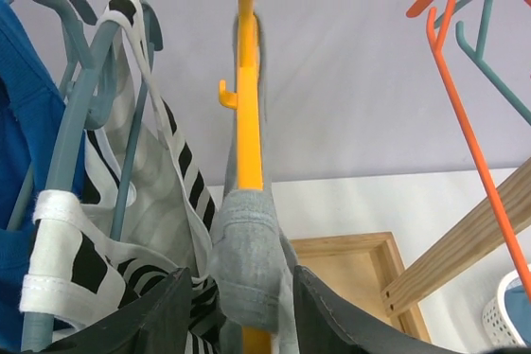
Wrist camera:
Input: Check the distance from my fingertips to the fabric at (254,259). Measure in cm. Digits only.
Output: 0.8
